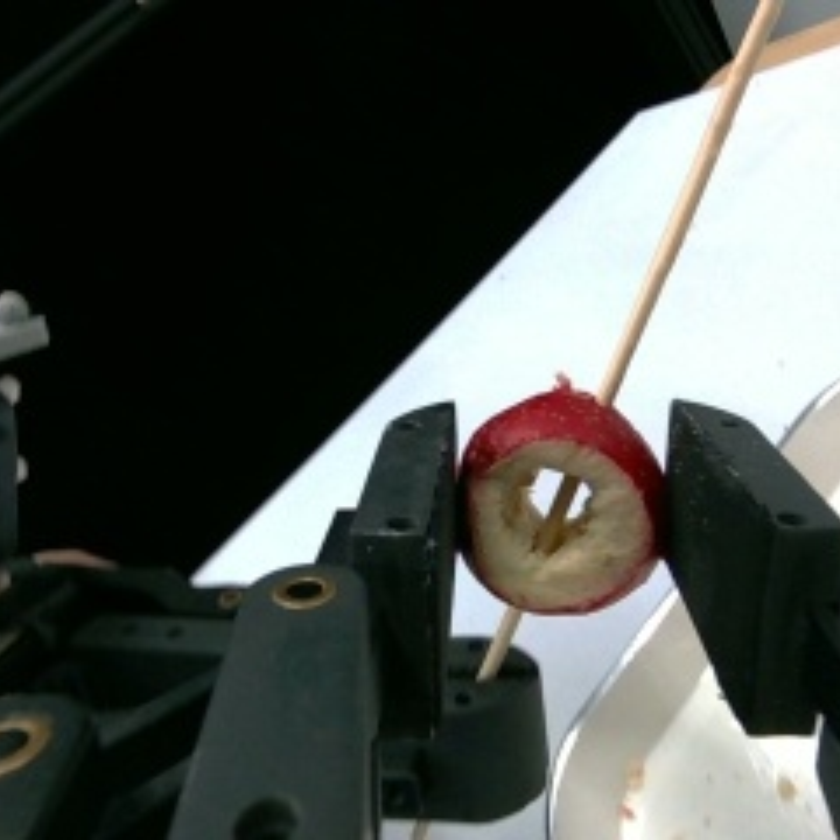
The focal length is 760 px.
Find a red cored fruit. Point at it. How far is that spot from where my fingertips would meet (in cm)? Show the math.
Where the fingertips would meet: at (559, 463), depth: about 11.2 cm
Red cored fruit: at (558, 432), depth: about 8.5 cm
Ahead = object depth - fingertip depth = 8.5 - 11.2 = -2.7 cm
Right of the fingertips: about -0.2 cm
Down from the fingertips: about -0.5 cm
Distance = sqrt(ahead^2 + right^2 + down^2) = sqrt((-2.7)^2 + (-0.2)^2 + (-0.5)^2) = 2.8 cm
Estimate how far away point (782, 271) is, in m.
0.291
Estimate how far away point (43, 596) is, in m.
0.146
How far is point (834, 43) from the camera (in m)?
0.451
